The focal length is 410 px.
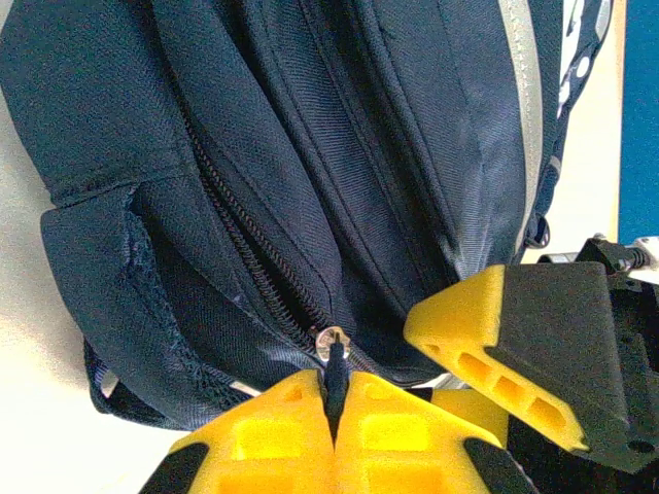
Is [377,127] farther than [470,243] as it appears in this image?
No

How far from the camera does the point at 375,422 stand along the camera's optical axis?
0.233 feet

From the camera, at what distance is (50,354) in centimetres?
14.2

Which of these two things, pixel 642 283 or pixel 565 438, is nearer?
pixel 565 438

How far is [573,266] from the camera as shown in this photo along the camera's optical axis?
136 mm

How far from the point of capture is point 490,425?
0.588 feet

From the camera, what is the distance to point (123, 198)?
0.341 ft

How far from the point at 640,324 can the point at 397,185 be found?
9.5cm

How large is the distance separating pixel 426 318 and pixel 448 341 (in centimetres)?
1.5

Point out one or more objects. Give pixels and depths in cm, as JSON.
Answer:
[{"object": "zipper track", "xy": [247, 247], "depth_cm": 11.1}]

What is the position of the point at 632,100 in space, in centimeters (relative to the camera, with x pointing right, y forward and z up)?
(41.1, 54.6, 19.7)

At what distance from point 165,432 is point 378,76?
0.168 meters

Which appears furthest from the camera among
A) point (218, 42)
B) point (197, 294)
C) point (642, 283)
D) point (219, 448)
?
point (642, 283)

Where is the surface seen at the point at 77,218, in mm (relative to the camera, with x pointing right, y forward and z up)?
(-68, 108, 7)

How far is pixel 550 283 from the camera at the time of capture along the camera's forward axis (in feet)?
0.431

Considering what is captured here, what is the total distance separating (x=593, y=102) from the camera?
22.52 inches

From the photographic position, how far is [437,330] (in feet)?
0.434

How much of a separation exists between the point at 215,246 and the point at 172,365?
1.51 inches
